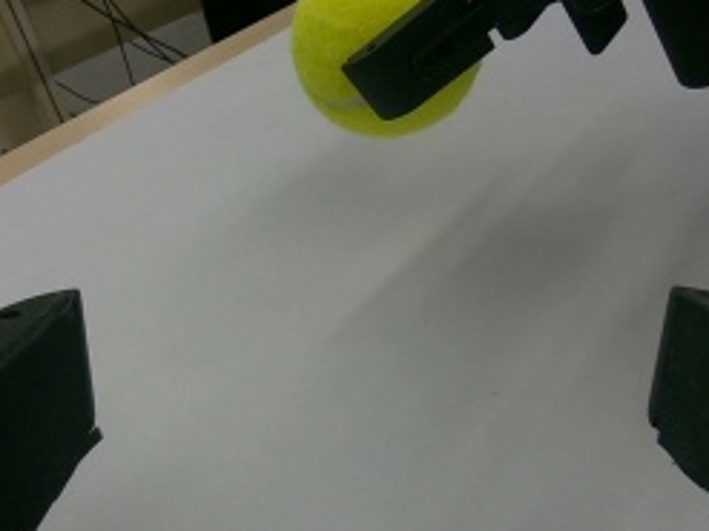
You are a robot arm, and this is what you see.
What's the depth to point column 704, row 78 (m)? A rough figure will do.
Roughly 0.24 metres.

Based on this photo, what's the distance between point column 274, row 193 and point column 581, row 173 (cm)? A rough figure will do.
Roughly 17 centimetres.

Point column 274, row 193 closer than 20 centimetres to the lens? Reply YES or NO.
NO.

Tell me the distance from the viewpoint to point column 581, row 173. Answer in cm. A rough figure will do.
Roughly 34 centimetres.

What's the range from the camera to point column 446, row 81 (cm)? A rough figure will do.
Roughly 19 centimetres.

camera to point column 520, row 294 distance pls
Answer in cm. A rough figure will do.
Roughly 28 centimetres.

